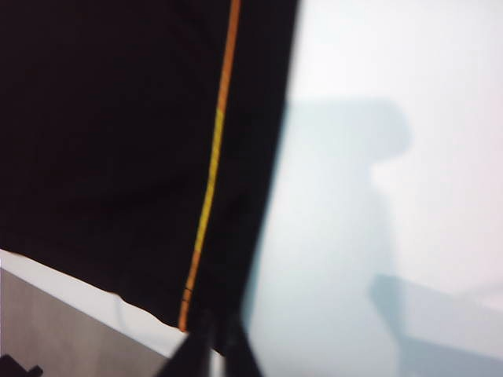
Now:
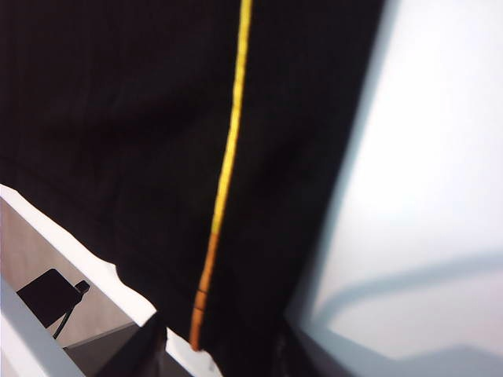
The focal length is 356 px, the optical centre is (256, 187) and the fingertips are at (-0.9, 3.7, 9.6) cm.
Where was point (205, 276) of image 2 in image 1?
[190, 279]
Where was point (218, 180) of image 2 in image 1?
[200, 219]
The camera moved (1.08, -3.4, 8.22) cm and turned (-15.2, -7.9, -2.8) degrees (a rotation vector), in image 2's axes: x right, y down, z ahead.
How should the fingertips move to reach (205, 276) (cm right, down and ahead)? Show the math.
In image 1: (190, 279)
Lens distortion: small
Without the rotation = (190, 279) rotated by (15.2, 7.9, 2.8) degrees = (239, 180)
Disparity in y = 180 - 276 = -96 px
Pixels from centre = 180 - 187 = -7 px
Depth = (focal length * move down - pixels from centre * move ahead) / disparity = (356 * (-3.4) - (-7) * 8.22) / (-96) = (-1210.4 - (-57.54)) / (-96) = -1152.86 / (-96) = 12.0 cm
Right of the camera = (x - centre x) * depth / focal length = (205 - 256) * 12.0 / 356 = -1.7 cm
Down from the camera = (y - centre y) * depth / focal length = (276 - 187) * 12.0 / 356 = 3.0 cm
Offset = (right, down, depth) - fingertips = (-1.7, 3.0, 12.0) - (-0.9, 3.7, 9.6) = (-0.8, -0.7, 2.4) cm
Would closing now pinch that exact spot? no
